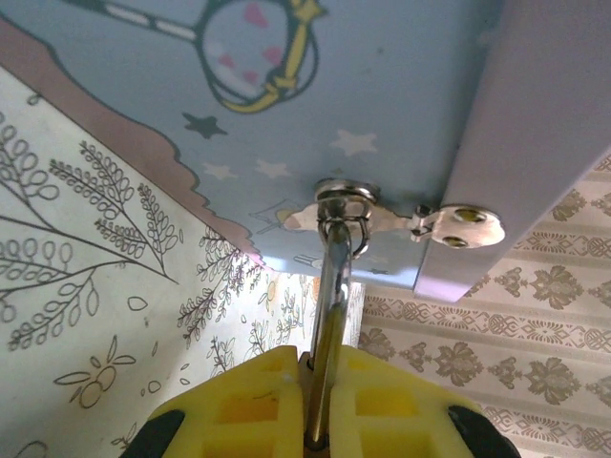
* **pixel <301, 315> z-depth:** 219 mm
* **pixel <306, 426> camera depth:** 70 mm
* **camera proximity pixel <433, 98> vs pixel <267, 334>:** pixel <433, 98>
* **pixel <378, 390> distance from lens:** 71 mm
